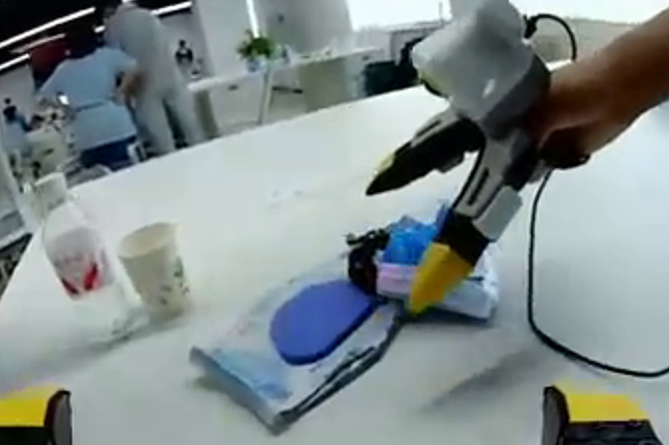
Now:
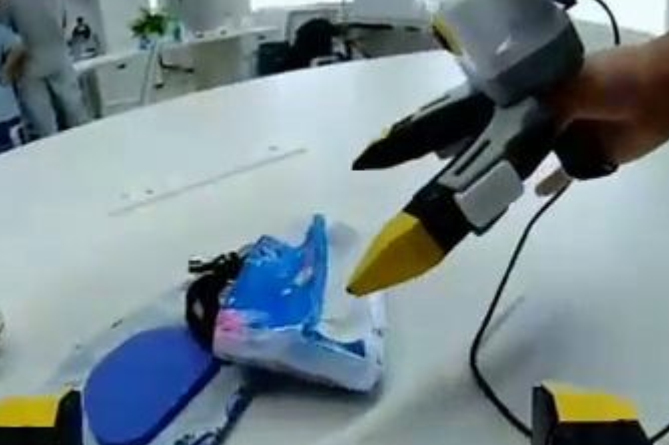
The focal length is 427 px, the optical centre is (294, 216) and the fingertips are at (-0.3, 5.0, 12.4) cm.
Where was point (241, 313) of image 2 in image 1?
[396, 264]
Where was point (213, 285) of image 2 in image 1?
[366, 253]
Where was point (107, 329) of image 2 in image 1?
[283, 285]
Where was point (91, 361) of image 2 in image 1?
[271, 307]
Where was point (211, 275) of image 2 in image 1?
[362, 247]
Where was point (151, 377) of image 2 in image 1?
[326, 313]
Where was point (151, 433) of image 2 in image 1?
[328, 349]
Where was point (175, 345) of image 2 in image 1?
[343, 291]
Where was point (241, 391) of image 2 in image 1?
[396, 319]
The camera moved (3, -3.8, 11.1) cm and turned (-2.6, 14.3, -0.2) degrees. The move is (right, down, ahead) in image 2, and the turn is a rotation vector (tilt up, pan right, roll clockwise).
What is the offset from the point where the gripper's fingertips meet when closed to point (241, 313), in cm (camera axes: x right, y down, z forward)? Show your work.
Same point in image 1: (396, 264)
Lens distortion: small
Without the rotation = (396, 264) rotated by (2.6, -14.3, 0.2) degrees = (287, 243)
Shift in y = 243 - 313 = -70 px
Pixels from centre = 243 - 216 = 27 px
Depth = (focal length × move down - pixels from centre × move ahead) / shift = (427 × (-3.8) - 27 × 11.1) / (-70) = (-1622.6 - 299.7) / (-70) = -1922.3 / (-70) = 27.5 cm
Right of the camera ≈ -3.5 cm
Down from the camera ≈ 6.4 cm
From the fingertips = (right, down, depth) - fingertips = (-3.5, 6.4, 27.5) - (-0.3, 5.0, 12.4) = (-3.2, 1.4, 15.1) cm
Between the fingers? no
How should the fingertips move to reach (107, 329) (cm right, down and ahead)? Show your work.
Same point in image 1: (283, 285)
Lens distortion: too large to triangulate
Estimated depth ≈ 29.6 cm
Right of the camera ≈ -14.4 cm
Down from the camera ≈ 8.6 cm
From the fingertips = (right, down, depth) - fingertips = (-14.4, 8.6, 29.6) - (-0.3, 5.0, 12.4) = (-14.1, 3.6, 17.2) cm
Between the fingers? no
